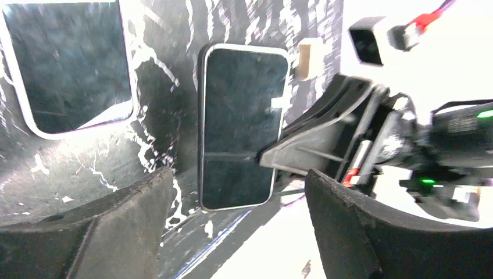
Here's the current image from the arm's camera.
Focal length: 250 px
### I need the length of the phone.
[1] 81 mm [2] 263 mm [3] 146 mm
3

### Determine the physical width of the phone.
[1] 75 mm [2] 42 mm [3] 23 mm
1

